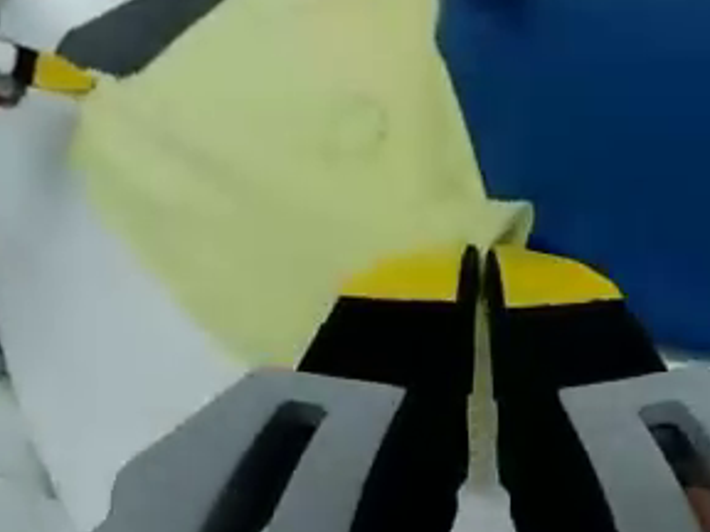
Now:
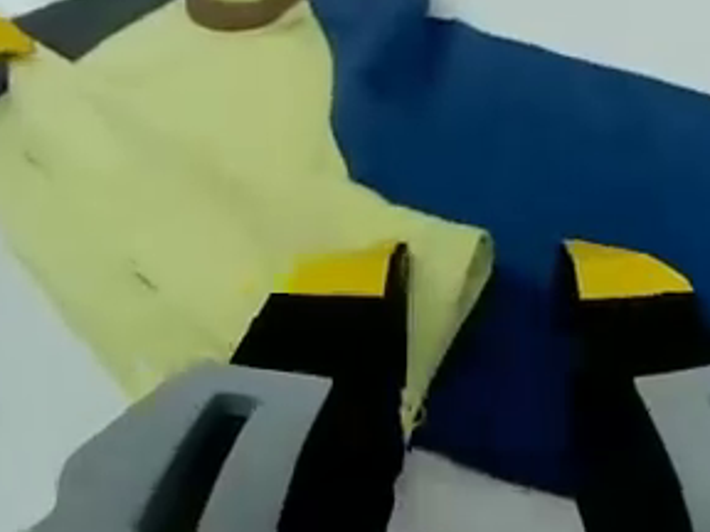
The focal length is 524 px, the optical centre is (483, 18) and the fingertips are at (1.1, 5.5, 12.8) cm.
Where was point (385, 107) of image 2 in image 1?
[489, 24]
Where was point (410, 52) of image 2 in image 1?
out of view
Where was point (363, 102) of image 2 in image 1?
[469, 22]
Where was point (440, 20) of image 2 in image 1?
out of view
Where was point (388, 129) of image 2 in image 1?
[492, 46]
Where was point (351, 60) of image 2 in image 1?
out of view
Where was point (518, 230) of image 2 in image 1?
[617, 131]
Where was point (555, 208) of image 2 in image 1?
[648, 98]
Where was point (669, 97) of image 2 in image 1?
out of view
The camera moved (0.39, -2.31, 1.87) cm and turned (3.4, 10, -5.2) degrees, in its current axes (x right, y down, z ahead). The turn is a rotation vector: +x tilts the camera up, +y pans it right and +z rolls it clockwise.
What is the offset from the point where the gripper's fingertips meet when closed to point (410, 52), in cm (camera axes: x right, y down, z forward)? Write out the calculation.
Match in image 1: out of view, so can't triangulate
Depth by eye ≈ 19.5 cm
Right of the camera = (x − centre x) × depth / focal length = (410 − 483) × 19.5 / 524 = -2.7 cm
Down from the camera = (y − centre y) × depth / focal length = (52 − 18) × 19.5 / 524 = 1.3 cm
Offset = (right, down, depth) − fingertips = (-2.7, 1.3, 19.5) − (1.1, 5.5, 12.8) = (-3.8, -4.2, 6.7) cm
Between the fingers? no
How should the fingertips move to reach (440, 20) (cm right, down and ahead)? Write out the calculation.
Match in image 1: out of view, so can't triangulate
Depth by eye ≈ 20.6 cm
Right of the camera = (x − centre x) × depth / focal length = (440 − 483) × 20.6 / 524 = -1.7 cm
Down from the camera = (y − centre y) × depth / focal length = (20 − 18) × 20.6 / 524 = 0.1 cm
Offset = (right, down, depth) − fingertips = (-1.7, 0.1, 20.6) − (1.1, 5.5, 12.8) = (-2.8, -5.4, 7.8) cm
Between the fingers? no
